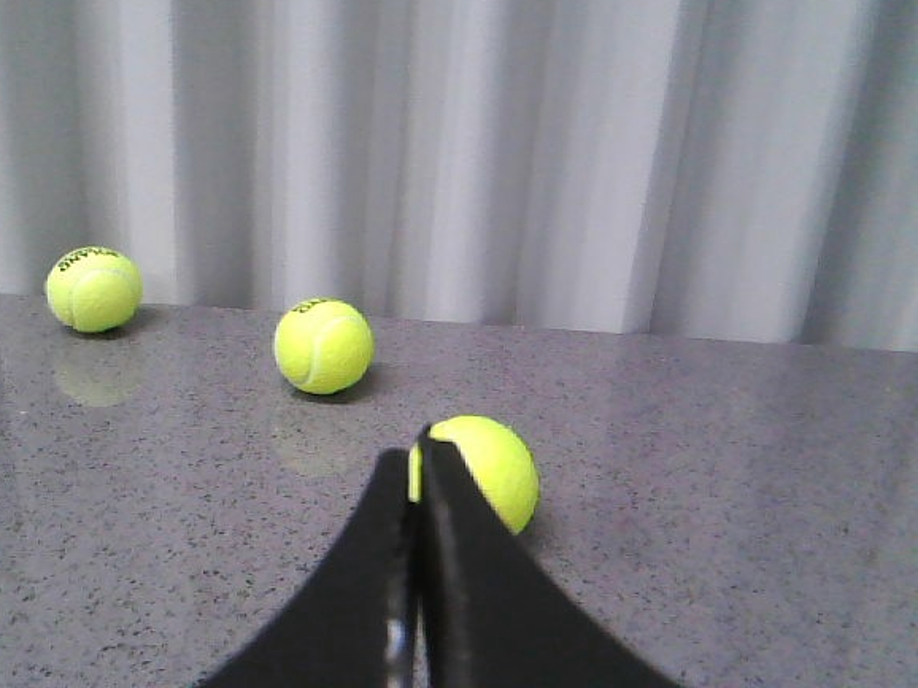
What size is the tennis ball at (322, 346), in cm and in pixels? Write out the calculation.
True span: about 6.7 cm
Opposite edges: (273, 346), (372, 346)
Apparent span = 372 - 273 = 99 px
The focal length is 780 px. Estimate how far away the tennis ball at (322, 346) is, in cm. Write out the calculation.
Depth = focal length * true span / apparent span = 780 * 6.7 / 99 = 52.8 cm
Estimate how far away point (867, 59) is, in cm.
63.4
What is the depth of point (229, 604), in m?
0.35
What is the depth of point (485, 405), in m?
0.55
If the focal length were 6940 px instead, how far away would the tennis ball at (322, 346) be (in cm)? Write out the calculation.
Depth = focal length * true span / apparent span = 6940 * 6.7 / 99 = 469.7 cm
